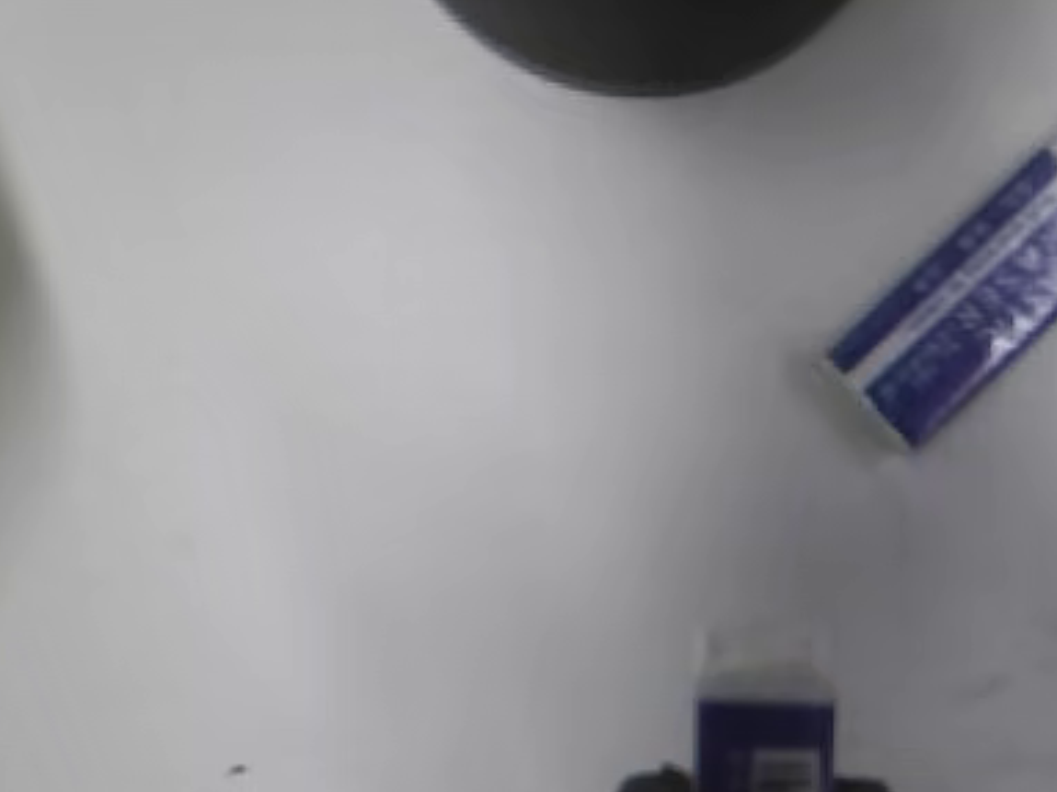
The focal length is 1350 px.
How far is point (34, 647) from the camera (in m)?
0.201
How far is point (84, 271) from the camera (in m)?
0.195
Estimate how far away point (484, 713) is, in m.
0.206
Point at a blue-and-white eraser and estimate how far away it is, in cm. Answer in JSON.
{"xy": [1033, 249], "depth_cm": 19.1}
